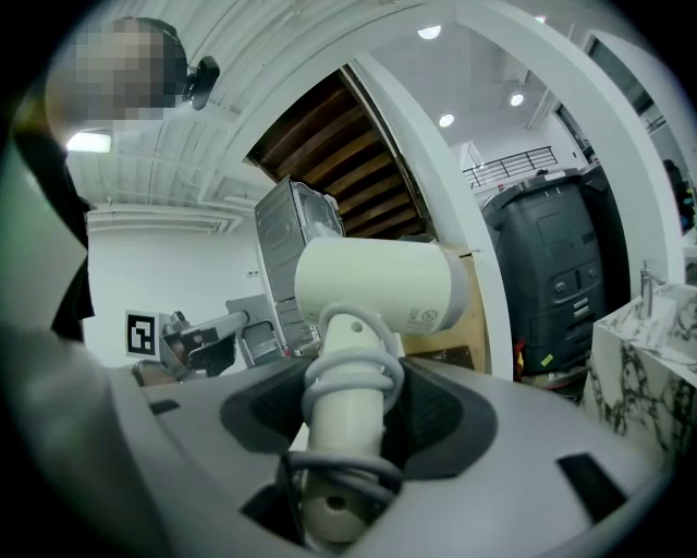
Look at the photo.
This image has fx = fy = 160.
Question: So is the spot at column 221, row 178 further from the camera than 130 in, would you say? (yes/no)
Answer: no

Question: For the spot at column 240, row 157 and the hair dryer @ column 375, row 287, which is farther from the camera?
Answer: the spot at column 240, row 157

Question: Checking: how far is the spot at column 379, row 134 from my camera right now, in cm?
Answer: about 127.7 cm

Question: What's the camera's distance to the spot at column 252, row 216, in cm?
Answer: about 232.1 cm

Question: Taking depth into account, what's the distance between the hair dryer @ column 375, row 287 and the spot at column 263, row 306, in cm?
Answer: about 276.1 cm

